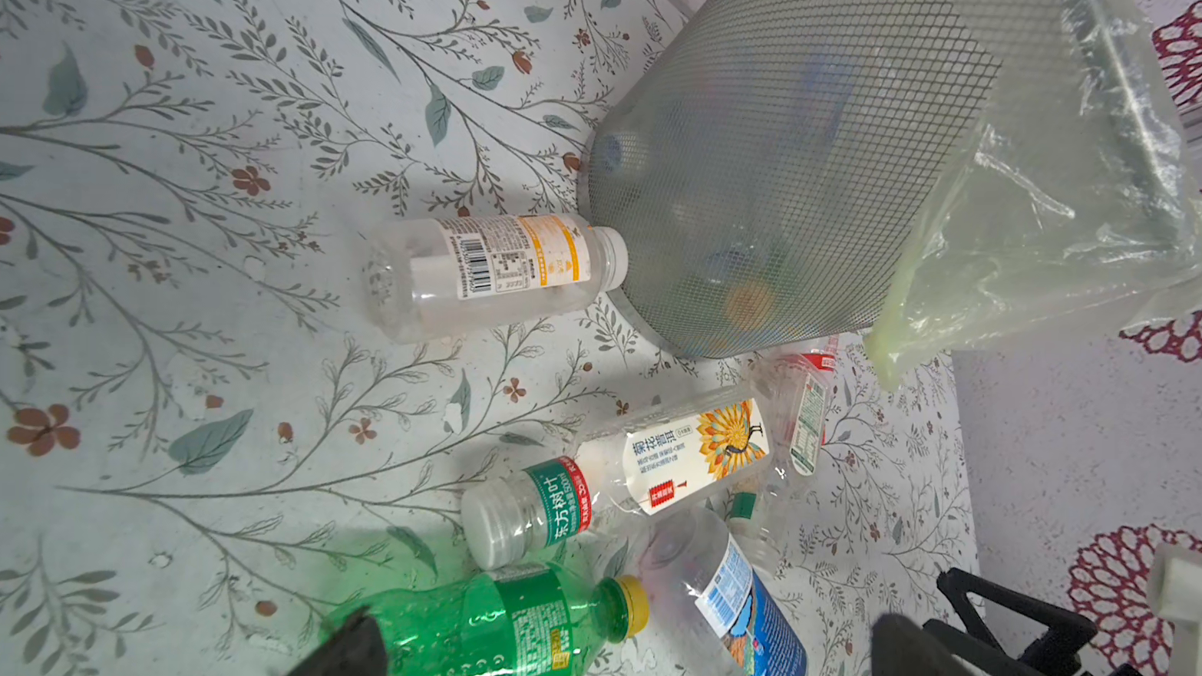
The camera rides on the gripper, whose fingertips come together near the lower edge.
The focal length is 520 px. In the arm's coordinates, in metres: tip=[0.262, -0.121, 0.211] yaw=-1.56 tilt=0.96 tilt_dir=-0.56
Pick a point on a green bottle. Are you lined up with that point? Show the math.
Green bottle: pixel (496, 640)
Spot straight below the gripper: (368, 569)
Error right in the image ≈ 0.042 m
Error up in the image ≈ -0.026 m
Image right, in the arm's axes = (cos(yaw), sin(yaw)) = (cos(-1.56), sin(-1.56)) = (0.011, -1.000)
Image up, in the arm's axes = (-sin(yaw), cos(yaw)) = (1.000, 0.011)
Move = error right × image right + error up × image up = 0.042 × (0.011, -1.000) + (-0.026) × (1.000, 0.011) = (-0.026, -0.042) m
Target = tip + move = (0.262, -0.121) + (-0.026, -0.042) = (0.236, -0.163) m
Distance to move = √((-0.026)² + (-0.042)²) = 0.049 m
Lined up (within 0.02 m)? 0.049 ≥ 0.02, so no
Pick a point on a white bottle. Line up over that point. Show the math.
White bottle: pixel (460, 275)
Spot straight below the gripper: (368, 569)
Error right in the image ≈ 0.011 m
Error up in the image ≈ 0.127 m
Image right, in the arm's axes = (cos(yaw), sin(yaw)) = (cos(-1.56), sin(-1.56)) = (0.011, -1.000)
Image up, in the arm's axes = (-sin(yaw), cos(yaw)) = (1.000, 0.011)
Move = error right × image right + error up × image up = 0.011 × (0.011, -1.000) + 0.127 × (1.000, 0.011) = (0.127, -0.010) m
Target = tip + move = (0.262, -0.121) + (0.127, -0.010) = (0.389, -0.131) m
Distance to move = √(0.127² + (-0.010)²) = 0.127 m
Lined up to begin with (within 0.02 m)? 0.127 ≥ 0.02, so no
